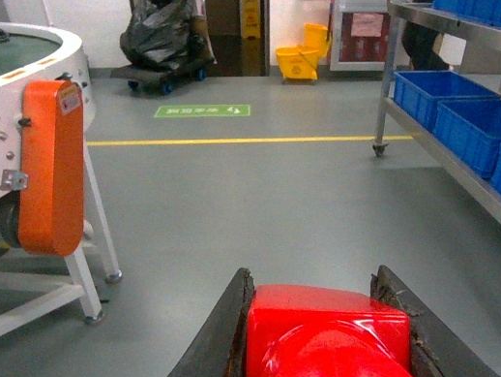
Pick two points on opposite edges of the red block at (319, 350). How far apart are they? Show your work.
Real span ≈ 2.9 cm
Opposite edges: (247, 350), (409, 350)
Apparent span = 409 - 247 = 162 px
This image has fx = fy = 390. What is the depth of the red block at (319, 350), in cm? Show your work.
Distance = focal length × real span / apparent span = 390 × 2.9 / 162 = 7.0 cm
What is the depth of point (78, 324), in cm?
135.2
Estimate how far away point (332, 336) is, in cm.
7.0
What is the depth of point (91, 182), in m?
1.332
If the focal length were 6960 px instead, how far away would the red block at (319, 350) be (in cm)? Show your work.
Distance = focal length × real span / apparent span = 6960 × 2.9 / 162 = 124.6 cm
